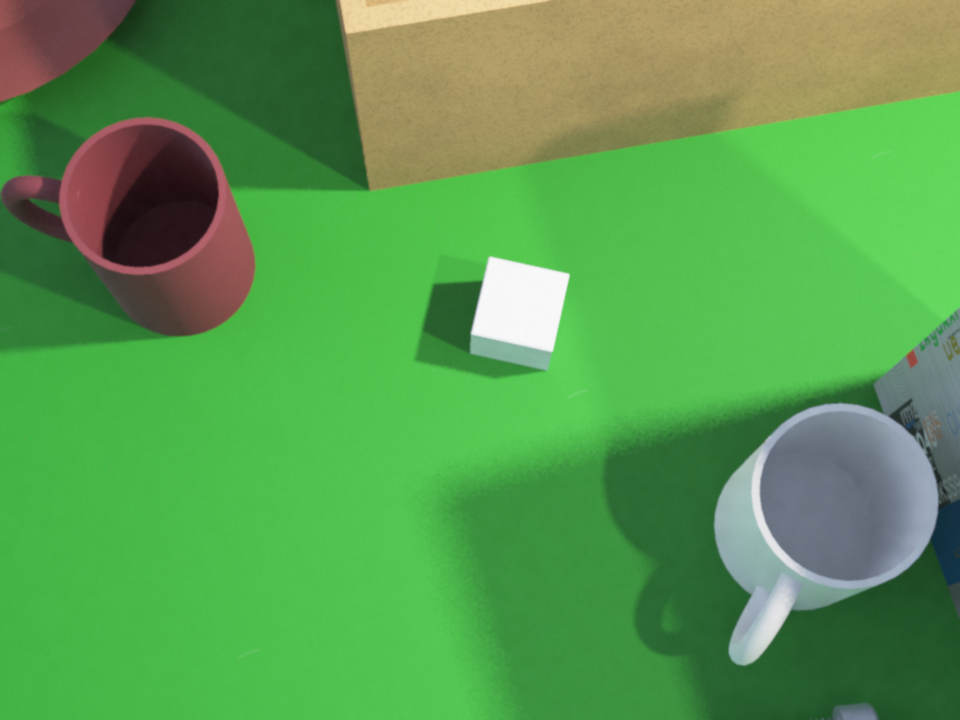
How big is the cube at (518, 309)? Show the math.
Actual size ≈ 4.7 cm
Edge pixels: (507, 361), (528, 265)
Size in the image = √((528 - 507)² + (361 - 265)²) = 98 px
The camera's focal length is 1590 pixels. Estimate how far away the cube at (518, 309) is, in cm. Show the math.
Distance = focal length · actual size / size in the image = 1590 · 4.7 / 98 = 76.3 cm
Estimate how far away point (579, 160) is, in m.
0.764
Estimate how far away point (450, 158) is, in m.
0.737
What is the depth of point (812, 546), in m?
0.716
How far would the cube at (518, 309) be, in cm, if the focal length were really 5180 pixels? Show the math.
Distance = focal length · actual size / size in the image = 5180 · 4.7 / 98 = 248.4 cm
